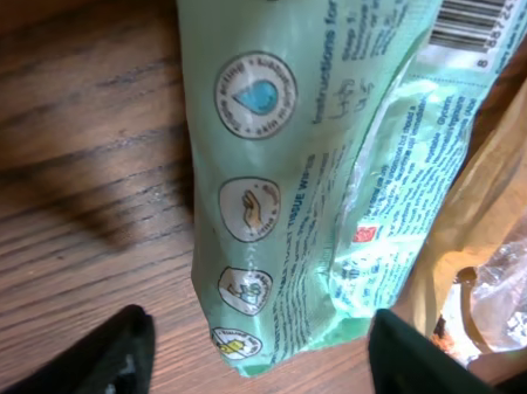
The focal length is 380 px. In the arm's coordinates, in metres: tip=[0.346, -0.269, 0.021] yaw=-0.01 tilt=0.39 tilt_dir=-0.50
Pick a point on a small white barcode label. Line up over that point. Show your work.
Small white barcode label: at (477, 13)
Where the gripper would land: (254, 326)
Gap right in the image ≈ 0.045 m
Gap up in the image ≈ 0.069 m
Image right, in the arm's axes = (cos(yaw), sin(yaw)) = (cos(-0.01), sin(-0.01)) = (1.000, -0.010)
Image up, in the arm's axes = (-sin(yaw), cos(yaw)) = (0.010, 1.000)
Move = gap right × image right + gap up × image up = 0.045 × (1.000, -0.010) + 0.069 × (0.010, 1.000) = (0.046, 0.069) m
New position = tip + move = (0.346, -0.269) + (0.046, 0.069) = (0.392, -0.200) m
Length of the move = √(0.046² + 0.069²) = 0.083 m
Lined up to begin with (within 0.02 m)? 0.083 ≥ 0.02, so no
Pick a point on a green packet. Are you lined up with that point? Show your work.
Green packet: at (334, 95)
Where the gripper would land: (254, 326)
Gap right in the image ≈ 0.012 m
Gap up in the image ≈ 0.059 m
Image right, in the arm's axes = (cos(yaw), sin(yaw)) = (cos(-0.01), sin(-0.01)) = (1.000, -0.010)
Image up, in the arm's axes = (-sin(yaw), cos(yaw)) = (0.010, 1.000)
Move = gap right × image right + gap up × image up = 0.012 × (1.000, -0.010) + 0.059 × (0.010, 1.000) = (0.013, 0.059) m
New position = tip + move = (0.346, -0.269) + (0.013, 0.059) = (0.359, -0.210) m
Length of the move = √(0.013² + 0.059²) = 0.060 m
Lined up (within 0.02 m)? 0.060 ≥ 0.02, so no
